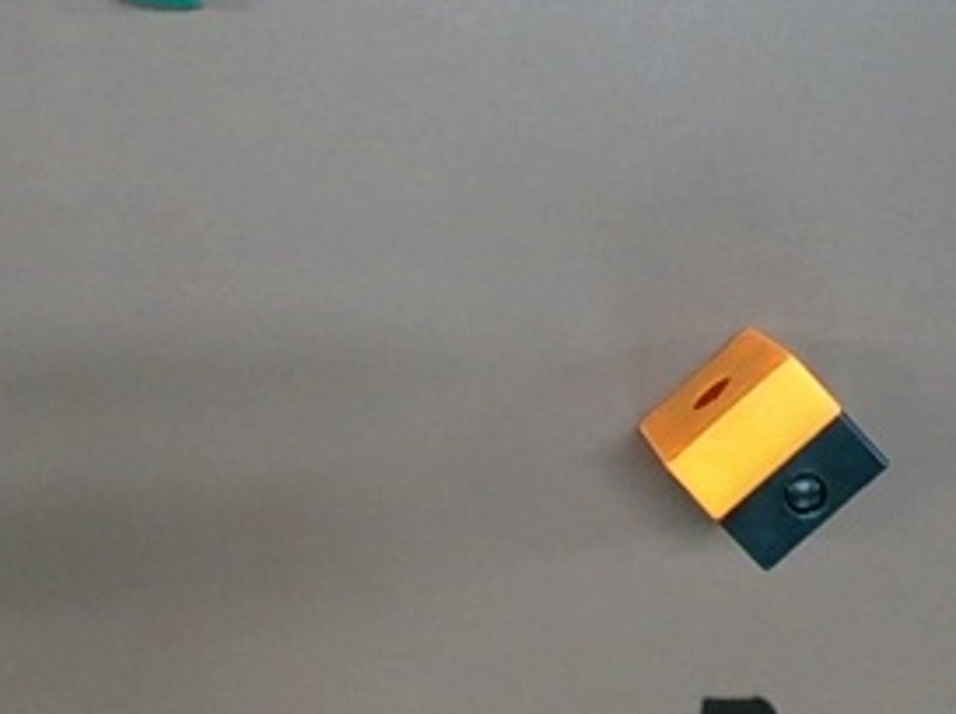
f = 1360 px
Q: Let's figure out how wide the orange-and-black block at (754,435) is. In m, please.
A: About 0.089 meters
